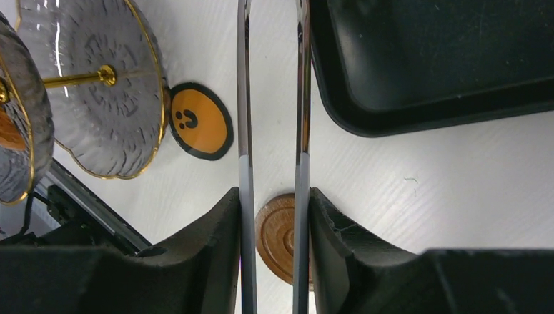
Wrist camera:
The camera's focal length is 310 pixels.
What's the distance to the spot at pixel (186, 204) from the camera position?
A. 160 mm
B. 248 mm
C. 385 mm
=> C.
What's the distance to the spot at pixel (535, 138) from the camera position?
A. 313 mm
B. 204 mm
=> B.
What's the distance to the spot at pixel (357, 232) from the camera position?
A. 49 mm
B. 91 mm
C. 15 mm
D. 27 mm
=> B.
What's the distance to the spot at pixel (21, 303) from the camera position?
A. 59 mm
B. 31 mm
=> B.
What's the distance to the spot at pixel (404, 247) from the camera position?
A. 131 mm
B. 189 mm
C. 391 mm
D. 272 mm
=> D.
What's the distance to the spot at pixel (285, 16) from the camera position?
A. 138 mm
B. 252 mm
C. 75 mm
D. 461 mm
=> B.
